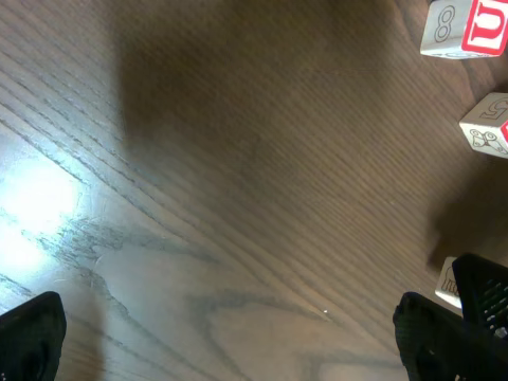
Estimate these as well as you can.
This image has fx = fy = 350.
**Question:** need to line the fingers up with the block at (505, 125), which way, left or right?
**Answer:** right

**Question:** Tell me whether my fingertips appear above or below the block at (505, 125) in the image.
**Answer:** below

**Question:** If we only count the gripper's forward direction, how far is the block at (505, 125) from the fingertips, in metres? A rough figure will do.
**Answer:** 0.14 m

